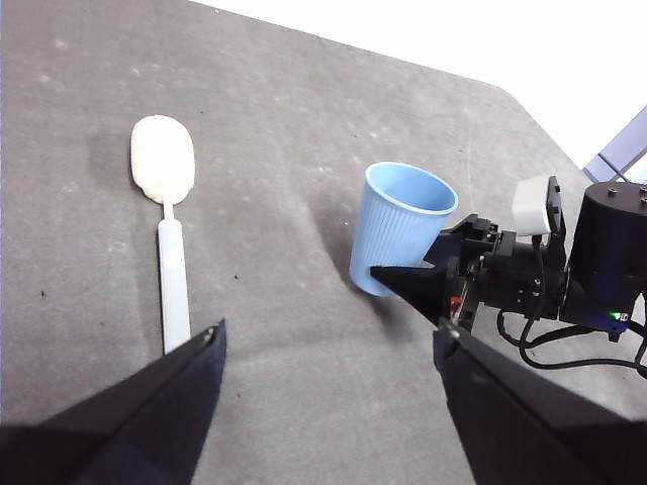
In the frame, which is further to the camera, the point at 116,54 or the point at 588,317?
the point at 116,54

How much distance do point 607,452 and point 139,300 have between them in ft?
1.139

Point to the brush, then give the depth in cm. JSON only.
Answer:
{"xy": [167, 232], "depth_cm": 38.1}

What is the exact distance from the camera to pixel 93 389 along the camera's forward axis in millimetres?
301

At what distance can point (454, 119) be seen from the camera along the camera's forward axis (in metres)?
0.867

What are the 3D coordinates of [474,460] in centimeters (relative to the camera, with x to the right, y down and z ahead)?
(3.3, 5.0, 10.7)

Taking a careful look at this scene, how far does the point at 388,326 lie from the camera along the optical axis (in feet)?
1.485

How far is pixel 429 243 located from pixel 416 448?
171 mm

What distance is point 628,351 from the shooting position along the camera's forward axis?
61.2 centimetres

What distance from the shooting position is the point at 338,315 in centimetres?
43.4

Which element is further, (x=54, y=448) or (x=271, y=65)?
(x=271, y=65)

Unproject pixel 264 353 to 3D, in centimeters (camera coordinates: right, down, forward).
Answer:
(-5.4, 9.0, 37.4)

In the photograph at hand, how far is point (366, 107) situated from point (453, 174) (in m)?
0.177

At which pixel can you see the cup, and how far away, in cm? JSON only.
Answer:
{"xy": [399, 227], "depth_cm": 38.3}

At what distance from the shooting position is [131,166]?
1.370 feet

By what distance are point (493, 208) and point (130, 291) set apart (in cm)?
54.7

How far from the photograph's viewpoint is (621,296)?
12.83 inches

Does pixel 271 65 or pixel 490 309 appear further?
pixel 271 65

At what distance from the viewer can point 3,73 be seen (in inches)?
17.65
